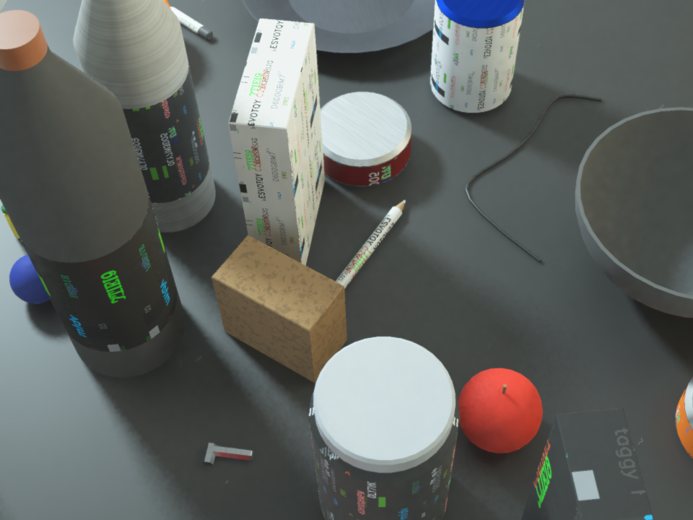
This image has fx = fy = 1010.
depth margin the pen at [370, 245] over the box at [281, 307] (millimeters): 112
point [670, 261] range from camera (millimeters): 811
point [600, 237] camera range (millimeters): 810
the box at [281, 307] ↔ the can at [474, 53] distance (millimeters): 292
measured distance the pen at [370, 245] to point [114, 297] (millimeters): 228
